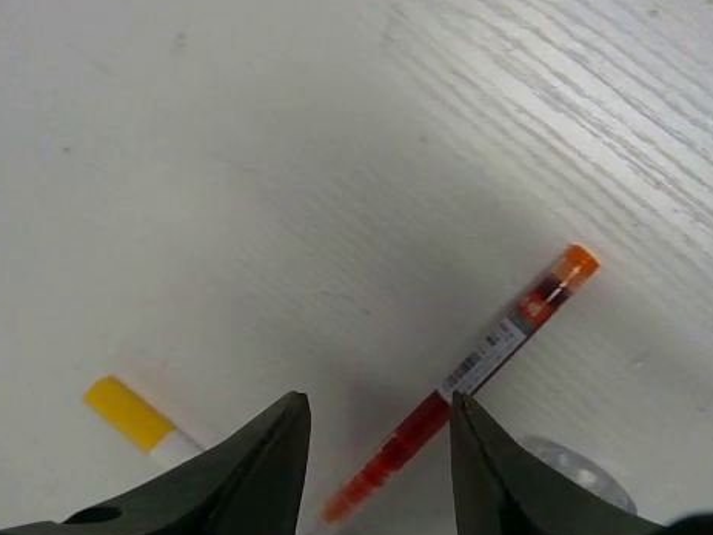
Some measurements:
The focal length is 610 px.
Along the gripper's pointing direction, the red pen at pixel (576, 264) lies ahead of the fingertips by 43 mm.
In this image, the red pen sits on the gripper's right.
